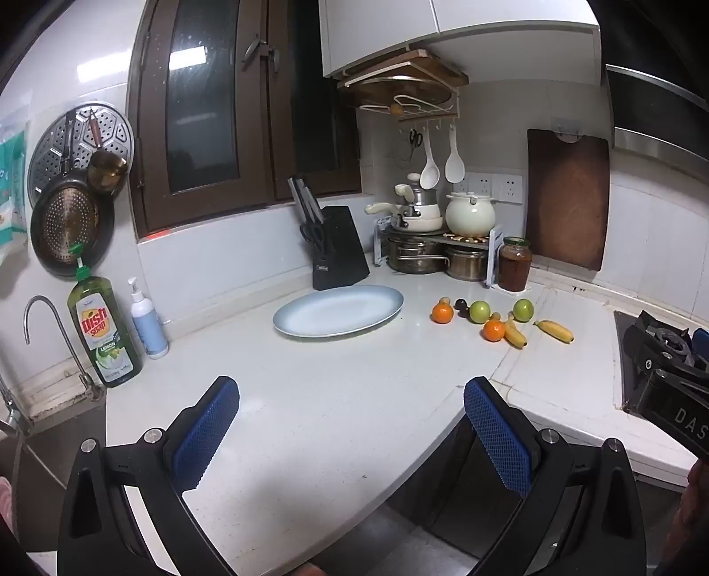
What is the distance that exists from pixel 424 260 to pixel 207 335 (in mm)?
653

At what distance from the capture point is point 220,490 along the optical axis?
0.240 metres

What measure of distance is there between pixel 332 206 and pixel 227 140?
35.4cm

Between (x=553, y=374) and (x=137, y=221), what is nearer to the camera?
(x=553, y=374)

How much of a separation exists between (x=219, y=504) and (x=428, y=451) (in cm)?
26.4

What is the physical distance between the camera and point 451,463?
49.9 centimetres

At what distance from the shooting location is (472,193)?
718 mm

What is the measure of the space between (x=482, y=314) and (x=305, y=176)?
653 mm

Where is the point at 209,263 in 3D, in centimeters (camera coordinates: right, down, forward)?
(-35.0, -9.4, 60.5)

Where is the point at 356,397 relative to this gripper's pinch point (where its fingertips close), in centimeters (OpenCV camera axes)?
(0.9, 10.8, 25.8)

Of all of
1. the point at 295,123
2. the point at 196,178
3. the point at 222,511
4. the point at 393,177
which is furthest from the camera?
the point at 393,177

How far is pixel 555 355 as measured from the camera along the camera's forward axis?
409 mm

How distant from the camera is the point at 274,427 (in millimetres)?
339

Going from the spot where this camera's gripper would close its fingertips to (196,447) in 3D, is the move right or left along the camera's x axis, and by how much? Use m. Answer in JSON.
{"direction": "left", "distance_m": 0.050}

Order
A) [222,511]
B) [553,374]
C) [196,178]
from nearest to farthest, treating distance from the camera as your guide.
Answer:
[222,511], [553,374], [196,178]

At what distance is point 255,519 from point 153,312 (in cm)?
46.4

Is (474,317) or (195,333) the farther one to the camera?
(195,333)

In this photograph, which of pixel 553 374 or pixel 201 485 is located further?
pixel 553 374

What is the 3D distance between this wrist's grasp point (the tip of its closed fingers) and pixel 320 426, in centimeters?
25.3

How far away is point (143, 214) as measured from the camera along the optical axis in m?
0.494

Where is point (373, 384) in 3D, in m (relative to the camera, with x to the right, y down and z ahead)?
(0.035, 0.130, 0.411)

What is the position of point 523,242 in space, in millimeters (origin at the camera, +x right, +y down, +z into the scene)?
(469, -160, 624)

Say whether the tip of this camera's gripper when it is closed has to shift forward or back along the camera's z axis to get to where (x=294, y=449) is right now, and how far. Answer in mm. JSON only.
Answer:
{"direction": "forward", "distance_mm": 174}

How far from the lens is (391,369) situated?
0.442m

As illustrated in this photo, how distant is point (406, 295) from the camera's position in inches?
27.88

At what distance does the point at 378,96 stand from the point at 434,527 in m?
1.343

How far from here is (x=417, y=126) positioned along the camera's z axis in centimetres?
75.3
